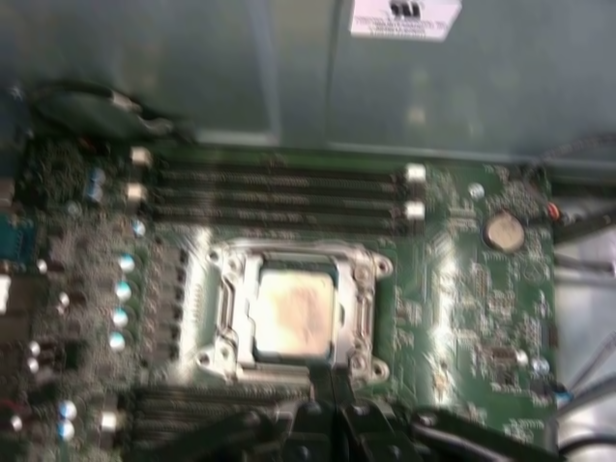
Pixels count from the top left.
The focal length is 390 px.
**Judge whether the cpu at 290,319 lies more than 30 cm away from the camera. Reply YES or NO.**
NO

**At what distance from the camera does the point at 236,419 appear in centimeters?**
10.3 cm

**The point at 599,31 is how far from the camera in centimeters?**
11.2 cm

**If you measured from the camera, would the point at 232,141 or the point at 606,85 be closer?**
the point at 606,85

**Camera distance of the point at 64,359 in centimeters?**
19.5 cm

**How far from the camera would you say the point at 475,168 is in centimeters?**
22.2 cm

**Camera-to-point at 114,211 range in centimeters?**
21.5 cm

